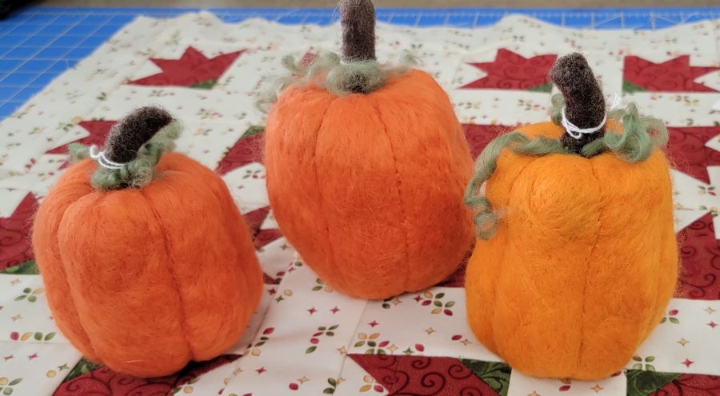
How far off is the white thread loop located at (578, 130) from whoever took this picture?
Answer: Roughly 0.530 m.
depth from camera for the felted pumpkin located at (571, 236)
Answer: 0.521 m.
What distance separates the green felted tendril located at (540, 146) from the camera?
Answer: The depth is 0.534 m.
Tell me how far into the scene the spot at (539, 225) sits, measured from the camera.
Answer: It's roughly 0.524 m from the lens.
